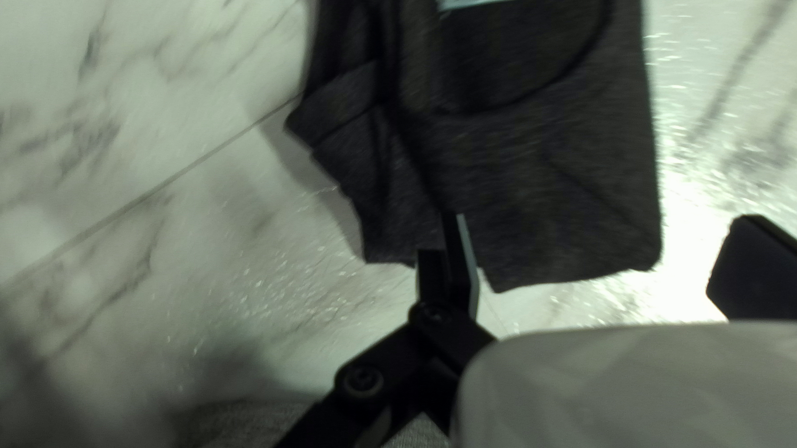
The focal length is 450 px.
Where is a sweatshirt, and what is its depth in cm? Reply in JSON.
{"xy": [531, 183], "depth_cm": 21.8}
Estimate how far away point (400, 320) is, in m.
0.294
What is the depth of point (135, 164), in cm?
28.3
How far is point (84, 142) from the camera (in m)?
0.282
